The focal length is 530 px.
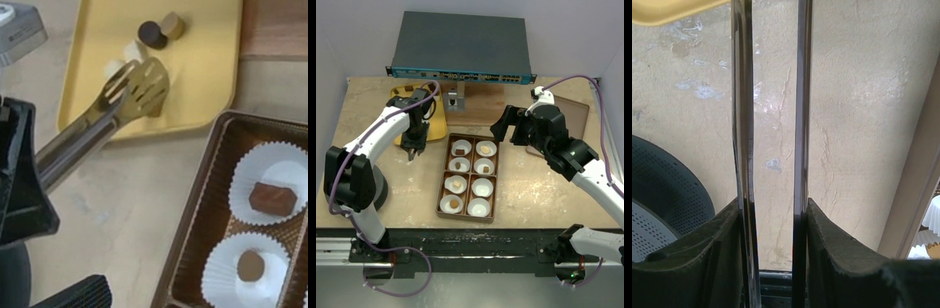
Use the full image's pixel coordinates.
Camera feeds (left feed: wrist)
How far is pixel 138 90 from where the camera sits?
51.0 cm

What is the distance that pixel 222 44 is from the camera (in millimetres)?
510

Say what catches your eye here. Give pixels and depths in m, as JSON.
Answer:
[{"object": "flat yellow tray", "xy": [103, 22], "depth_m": 0.632}]

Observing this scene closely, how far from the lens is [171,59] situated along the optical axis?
21.62 inches

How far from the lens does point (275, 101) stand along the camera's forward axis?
476mm

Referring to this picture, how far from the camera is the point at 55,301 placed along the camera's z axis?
0.119 metres

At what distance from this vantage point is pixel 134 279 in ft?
1.697

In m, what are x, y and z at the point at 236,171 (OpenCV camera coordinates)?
(0.069, 0.014, 0.442)

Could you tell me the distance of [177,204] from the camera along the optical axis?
0.511 m

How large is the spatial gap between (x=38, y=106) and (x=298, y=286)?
0.420 meters

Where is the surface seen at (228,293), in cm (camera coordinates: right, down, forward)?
(6.1, 11.3, 42.9)

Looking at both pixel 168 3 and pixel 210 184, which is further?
pixel 168 3

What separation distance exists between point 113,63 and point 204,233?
23.1cm

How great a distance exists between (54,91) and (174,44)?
0.613 ft

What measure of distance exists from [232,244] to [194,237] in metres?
0.032

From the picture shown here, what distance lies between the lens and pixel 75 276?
1.857 ft
